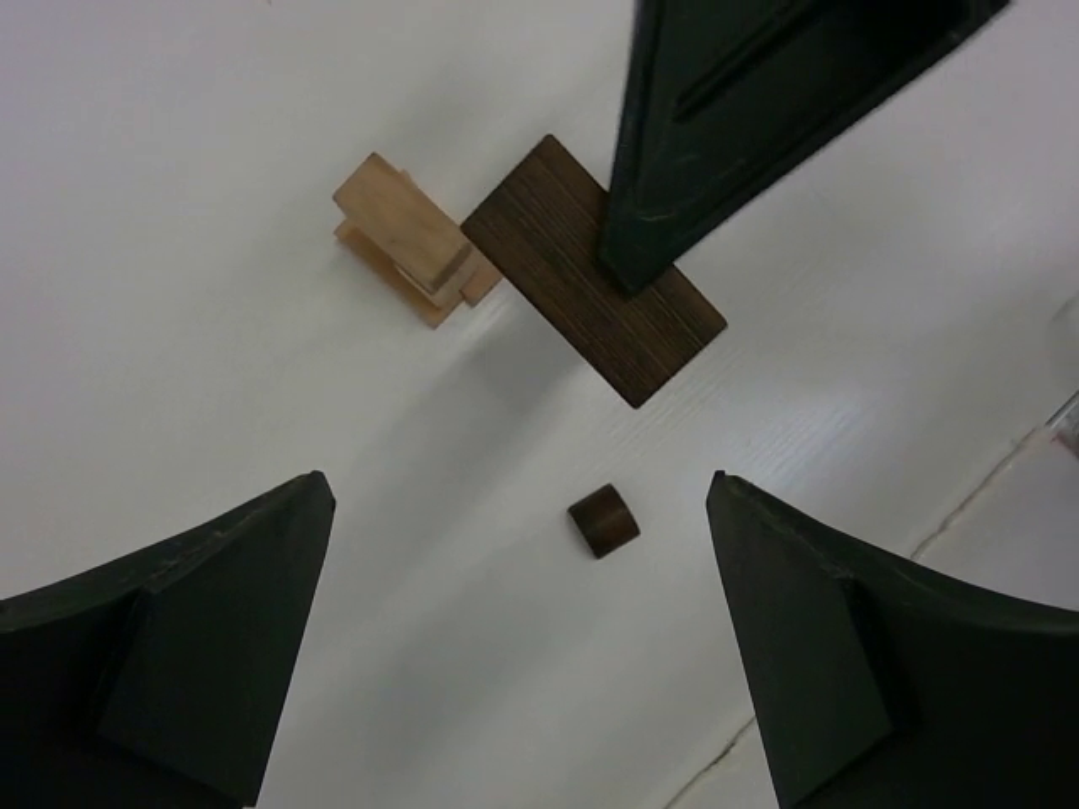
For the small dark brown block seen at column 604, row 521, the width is 2.9 cm.
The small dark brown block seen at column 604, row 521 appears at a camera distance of 36.9 cm.
